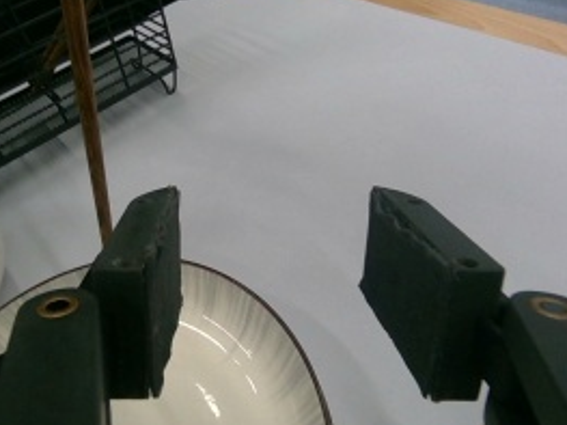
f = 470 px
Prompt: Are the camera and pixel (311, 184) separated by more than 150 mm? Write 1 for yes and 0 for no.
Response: 1

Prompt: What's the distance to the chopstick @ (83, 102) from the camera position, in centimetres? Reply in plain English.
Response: The z-distance from the camera to the chopstick @ (83, 102) is 13.7 cm.

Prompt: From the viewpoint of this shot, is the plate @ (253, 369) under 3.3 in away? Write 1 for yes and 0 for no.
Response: 0

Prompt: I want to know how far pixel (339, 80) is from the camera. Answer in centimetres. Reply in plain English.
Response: Seen from the camera, pixel (339, 80) lies at a depth of 38.0 cm.

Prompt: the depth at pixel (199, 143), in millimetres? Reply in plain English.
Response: Pixel (199, 143) sits 346 mm from the camera.

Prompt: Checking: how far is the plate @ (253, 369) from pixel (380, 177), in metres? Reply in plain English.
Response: Taking depth into account, the plate @ (253, 369) and pixel (380, 177) are 0.153 m apart.

